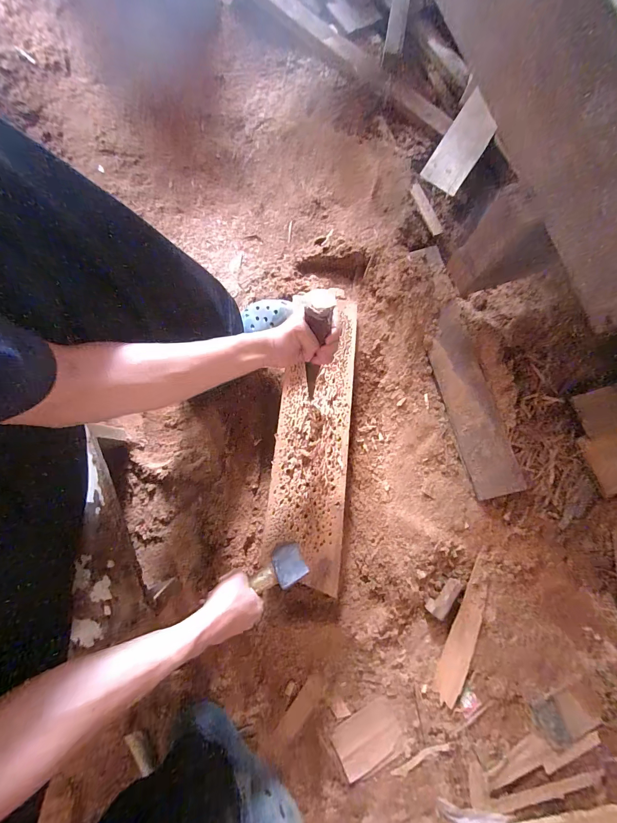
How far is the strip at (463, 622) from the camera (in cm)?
57.2
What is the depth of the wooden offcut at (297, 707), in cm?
55.8
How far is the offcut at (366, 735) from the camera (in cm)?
54.3
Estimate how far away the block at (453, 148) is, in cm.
65.0
